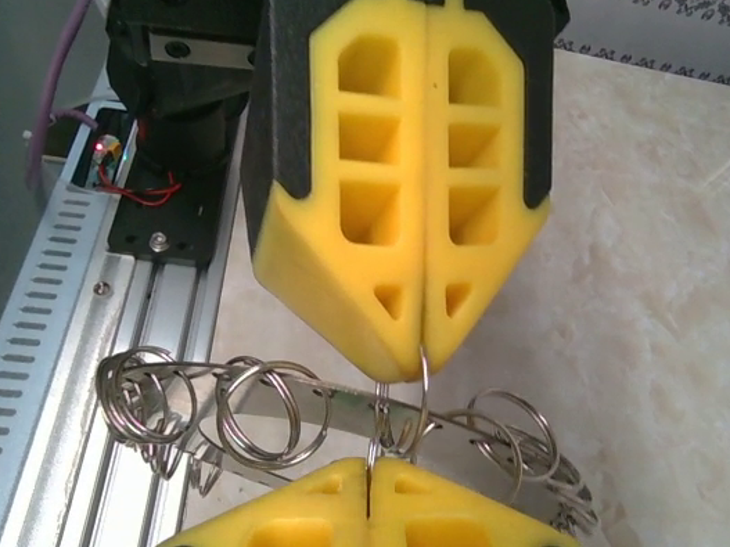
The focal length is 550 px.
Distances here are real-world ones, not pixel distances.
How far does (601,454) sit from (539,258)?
0.532 feet

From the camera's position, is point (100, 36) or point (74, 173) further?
point (100, 36)

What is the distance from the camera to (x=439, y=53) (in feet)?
0.30

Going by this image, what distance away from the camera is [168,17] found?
0.372 ft

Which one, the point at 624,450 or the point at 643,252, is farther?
the point at 643,252

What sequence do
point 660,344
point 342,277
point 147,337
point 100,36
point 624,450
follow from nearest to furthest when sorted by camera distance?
point 342,277
point 147,337
point 624,450
point 660,344
point 100,36

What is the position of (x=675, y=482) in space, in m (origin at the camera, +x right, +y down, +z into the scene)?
(0.218, 0.147, 0.376)

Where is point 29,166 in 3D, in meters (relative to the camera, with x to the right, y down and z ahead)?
(-0.245, -0.078, 0.397)

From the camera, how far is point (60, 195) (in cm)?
39.1

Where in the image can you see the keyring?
(241, 432)

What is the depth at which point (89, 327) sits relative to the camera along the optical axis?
0.35m

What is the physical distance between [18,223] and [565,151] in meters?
0.47

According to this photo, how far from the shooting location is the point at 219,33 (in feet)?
0.39

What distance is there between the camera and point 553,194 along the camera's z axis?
49.9 cm

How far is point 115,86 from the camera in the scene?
33.3cm

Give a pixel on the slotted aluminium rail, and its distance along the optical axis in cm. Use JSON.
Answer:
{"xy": [35, 359], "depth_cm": 32.9}

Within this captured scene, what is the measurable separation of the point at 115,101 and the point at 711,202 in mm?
566

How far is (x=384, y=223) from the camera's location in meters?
0.09

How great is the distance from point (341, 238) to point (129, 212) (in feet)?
1.14
